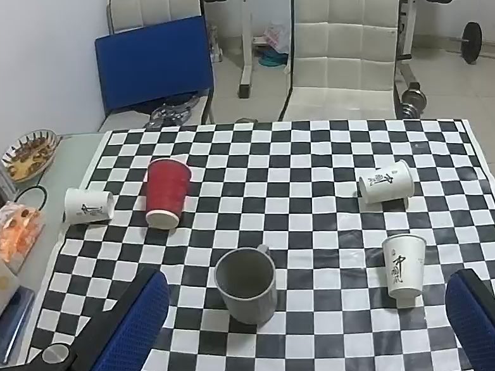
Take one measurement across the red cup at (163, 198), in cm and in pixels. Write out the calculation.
Actual size ≈ 13.3 cm
Edges: (156, 229), (172, 159)
Size in the image = √((172 - 156)² + (229 - 159)²) = 72 px
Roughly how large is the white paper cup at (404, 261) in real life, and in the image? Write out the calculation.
Actual size ≈ 11.0 cm
Edges: (404, 233), (404, 302)
Size in the image = 302 - 233 = 69 px
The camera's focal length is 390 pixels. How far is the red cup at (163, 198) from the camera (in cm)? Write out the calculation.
Depth = focal length · actual size / size in the image = 390 · 13.3 / 72 = 72.0 cm
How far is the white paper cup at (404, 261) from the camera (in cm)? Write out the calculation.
Depth = focal length · actual size / size in the image = 390 · 11.0 / 69 = 62.2 cm
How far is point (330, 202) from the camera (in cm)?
74.5
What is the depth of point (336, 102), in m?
1.48
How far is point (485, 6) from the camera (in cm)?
248.6
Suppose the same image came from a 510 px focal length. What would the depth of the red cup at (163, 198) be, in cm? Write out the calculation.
Depth = focal length · actual size / size in the image = 510 · 13.3 / 72 = 94.2 cm
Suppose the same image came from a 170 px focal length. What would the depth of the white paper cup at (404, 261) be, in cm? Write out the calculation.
Depth = focal length · actual size / size in the image = 170 · 11.0 / 69 = 27.1 cm
